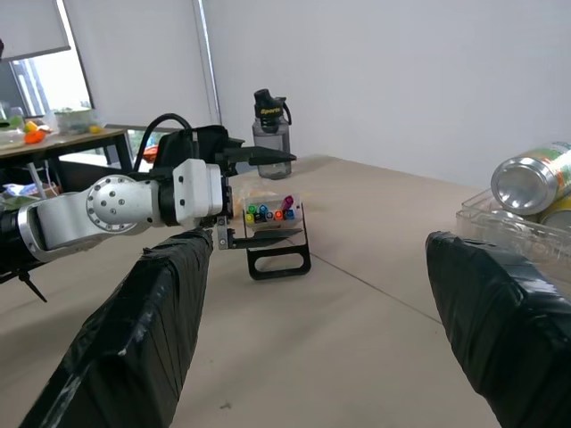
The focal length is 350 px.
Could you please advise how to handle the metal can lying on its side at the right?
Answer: Grip its sides gently to avoid denting.
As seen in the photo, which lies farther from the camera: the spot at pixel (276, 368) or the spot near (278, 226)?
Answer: The farther one is the spot near (278, 226).
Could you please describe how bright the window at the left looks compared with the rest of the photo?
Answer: The window is much brighter than the rest of the scene and looks washed out.
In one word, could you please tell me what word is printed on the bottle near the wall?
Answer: Sports
